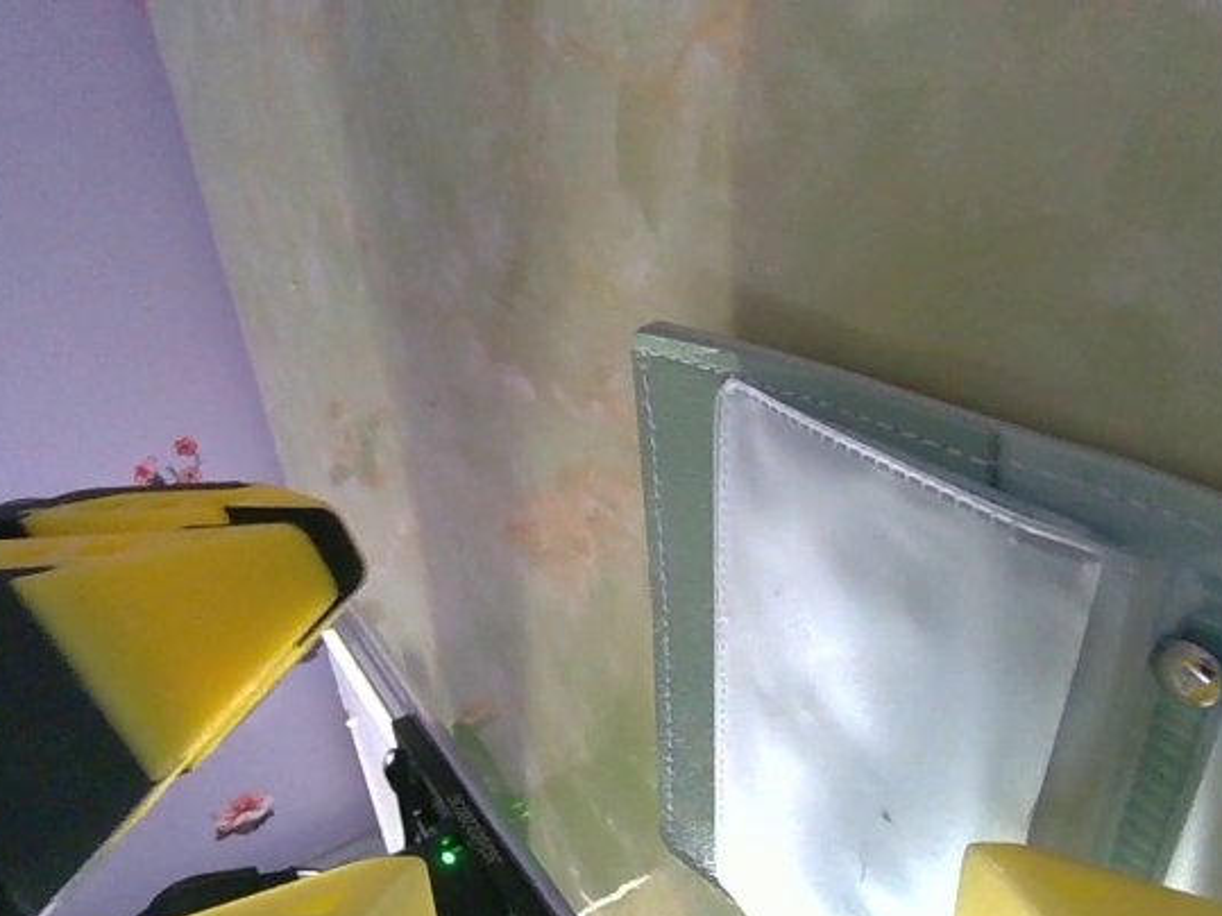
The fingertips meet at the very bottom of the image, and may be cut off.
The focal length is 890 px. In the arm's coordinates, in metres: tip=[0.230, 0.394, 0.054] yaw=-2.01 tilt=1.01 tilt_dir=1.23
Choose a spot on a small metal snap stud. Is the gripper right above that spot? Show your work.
Small metal snap stud: at (1184, 669)
Going straight down, the gripper lands at: (896, 779)
Offset right in the picture ~ 0.024 m
Offset up in the picture ~ 0.029 m
Picture right, in the arm's axes = (cos(yaw), sin(yaw)) = (cos(-2.01), sin(-2.01)) = (-0.425, -0.905)
Picture up, in the arm's axes = (-sin(yaw), cos(yaw)) = (0.905, -0.425)
Move = offset right * picture right + offset up * picture up = 0.024 * (-0.425, -0.905) + 0.029 * (0.905, -0.425) = (0.016, -0.034) m
Target = tip + move = (0.230, 0.394) + (0.016, -0.034) = (0.246, 0.360) m
Length of the move = sqrt(0.016**2 + (-0.034)**2) = 0.038 m
Lined up (within 0.02 m)? 0.038 >= 0.02, so no
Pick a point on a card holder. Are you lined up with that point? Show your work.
Card holder: at (903, 658)
Going straight down, the gripper lands at: (896, 779)
Offset right in the picture ~ -0.001 m
Offset up in the picture ~ 0.017 m
Picture right, in the arm's axes = (cos(yaw), sin(yaw)) = (cos(-2.01), sin(-2.01)) = (-0.425, -0.905)
Picture up, in the arm's axes = (-sin(yaw), cos(yaw)) = (0.905, -0.425)
Move = offset right * picture right + offset up * picture up = -0.001 * (-0.425, -0.905) + 0.017 * (0.905, -0.425) = (0.016, -0.006) m
Target = tip + move = (0.230, 0.394) + (0.016, -0.006) = (0.246, 0.388) m
Length of the move = sqrt(0.016**2 + (-0.006)**2) = 0.017 m
Lined up (within 0.02 m)? 0.017 < 0.02, so yes
